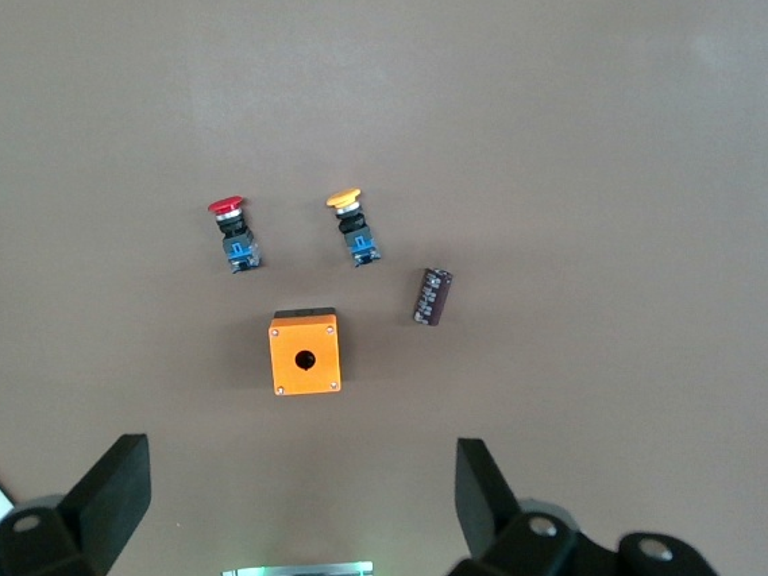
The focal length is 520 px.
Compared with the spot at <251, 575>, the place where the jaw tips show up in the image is higher.
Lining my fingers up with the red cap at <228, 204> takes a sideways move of 4.2 inches to the left.
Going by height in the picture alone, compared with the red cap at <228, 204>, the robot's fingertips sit lower.
